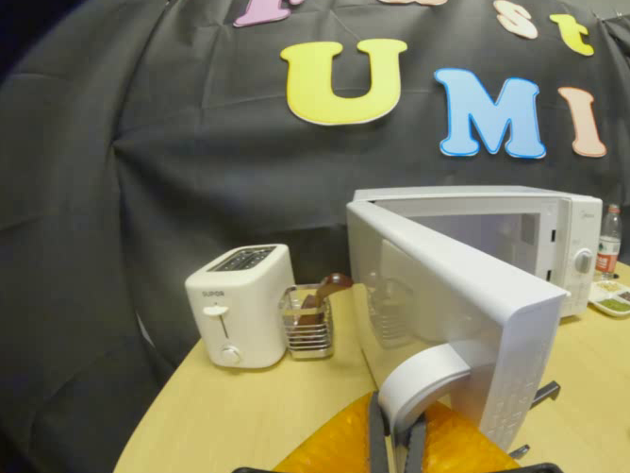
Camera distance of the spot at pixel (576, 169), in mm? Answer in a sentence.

In camera coordinates, the spot at pixel (576, 169) has a depth of 696 mm.

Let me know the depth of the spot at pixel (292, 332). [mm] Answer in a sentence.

In this image, the depth of the spot at pixel (292, 332) is roughly 468 mm.

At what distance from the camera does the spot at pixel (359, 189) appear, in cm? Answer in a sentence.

The distance between the lens and the spot at pixel (359, 189) is 74.9 cm.

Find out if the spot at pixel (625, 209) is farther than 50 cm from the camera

Yes.

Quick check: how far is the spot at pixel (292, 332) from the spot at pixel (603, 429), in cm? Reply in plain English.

Straight-line distance, the spot at pixel (292, 332) to the spot at pixel (603, 429): 48.0 cm.

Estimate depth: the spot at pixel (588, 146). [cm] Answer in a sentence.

The depth of the spot at pixel (588, 146) is 67.4 cm.

